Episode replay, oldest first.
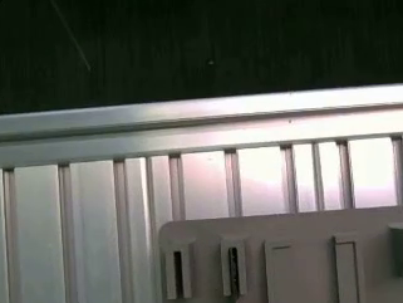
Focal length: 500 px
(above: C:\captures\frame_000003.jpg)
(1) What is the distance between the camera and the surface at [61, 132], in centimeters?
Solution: 37.1 cm
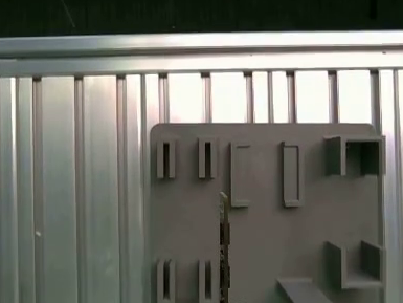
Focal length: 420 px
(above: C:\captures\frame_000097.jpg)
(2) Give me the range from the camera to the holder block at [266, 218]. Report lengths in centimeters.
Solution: 37.7 cm
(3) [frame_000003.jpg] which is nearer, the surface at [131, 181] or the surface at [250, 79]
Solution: the surface at [131, 181]
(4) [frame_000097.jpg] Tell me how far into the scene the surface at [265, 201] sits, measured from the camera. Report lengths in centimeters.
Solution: 37.7 cm
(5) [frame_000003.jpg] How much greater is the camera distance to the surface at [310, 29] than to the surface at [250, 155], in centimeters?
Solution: 82.2 cm
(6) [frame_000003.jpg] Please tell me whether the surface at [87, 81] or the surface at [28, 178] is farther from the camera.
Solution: the surface at [87, 81]
